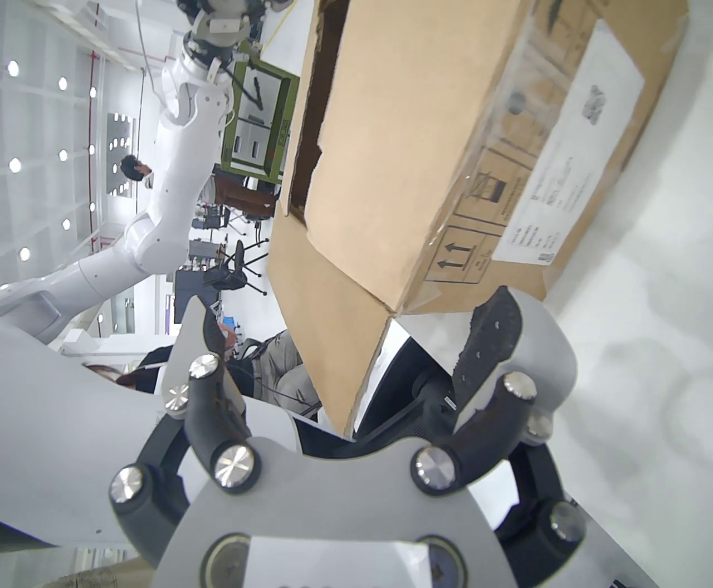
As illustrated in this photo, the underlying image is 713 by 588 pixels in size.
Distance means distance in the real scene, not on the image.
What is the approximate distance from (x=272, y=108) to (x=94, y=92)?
5.786 metres

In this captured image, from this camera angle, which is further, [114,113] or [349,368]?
[114,113]

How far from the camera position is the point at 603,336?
184 mm

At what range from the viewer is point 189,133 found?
0.418m

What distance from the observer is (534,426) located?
69mm

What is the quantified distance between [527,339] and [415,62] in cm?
14.8

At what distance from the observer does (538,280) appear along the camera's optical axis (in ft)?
0.675

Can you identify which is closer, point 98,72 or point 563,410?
point 563,410

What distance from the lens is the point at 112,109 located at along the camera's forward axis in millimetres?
4831

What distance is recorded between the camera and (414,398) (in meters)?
0.782

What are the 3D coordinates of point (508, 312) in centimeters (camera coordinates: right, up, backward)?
(5.1, -1.0, -8.3)

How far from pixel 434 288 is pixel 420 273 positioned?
0.062ft

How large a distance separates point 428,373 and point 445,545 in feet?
2.539

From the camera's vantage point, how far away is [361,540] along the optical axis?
0.153ft

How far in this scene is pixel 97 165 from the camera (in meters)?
5.011

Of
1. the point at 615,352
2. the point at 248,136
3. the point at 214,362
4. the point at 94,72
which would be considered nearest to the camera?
the point at 214,362

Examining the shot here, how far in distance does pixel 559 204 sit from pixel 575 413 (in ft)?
0.541

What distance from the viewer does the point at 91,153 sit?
192.77 inches

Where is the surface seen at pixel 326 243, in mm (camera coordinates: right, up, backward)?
(-19, 32, -218)

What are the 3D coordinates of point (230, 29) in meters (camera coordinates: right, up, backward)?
(-0.153, 0.330, -0.323)

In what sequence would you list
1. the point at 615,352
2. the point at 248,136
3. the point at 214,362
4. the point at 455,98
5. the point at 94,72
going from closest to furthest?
1. the point at 214,362
2. the point at 455,98
3. the point at 615,352
4. the point at 248,136
5. the point at 94,72

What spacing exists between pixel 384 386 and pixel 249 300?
11.354 ft

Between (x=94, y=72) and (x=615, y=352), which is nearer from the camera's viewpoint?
(x=615, y=352)
